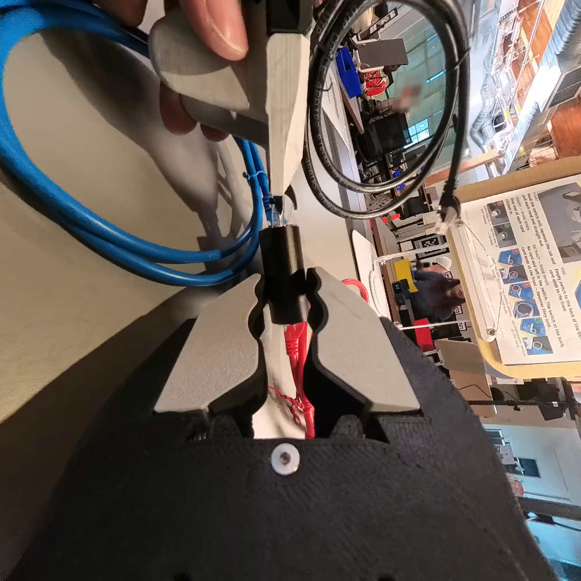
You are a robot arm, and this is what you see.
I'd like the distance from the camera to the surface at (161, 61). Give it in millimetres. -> 92 mm
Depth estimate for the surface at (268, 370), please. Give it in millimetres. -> 172 mm
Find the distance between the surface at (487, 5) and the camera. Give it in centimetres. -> 444.9 cm
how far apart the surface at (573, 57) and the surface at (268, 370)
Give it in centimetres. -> 475.2 cm
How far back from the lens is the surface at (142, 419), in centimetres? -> 6.1 cm
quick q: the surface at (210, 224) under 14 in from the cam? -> Yes
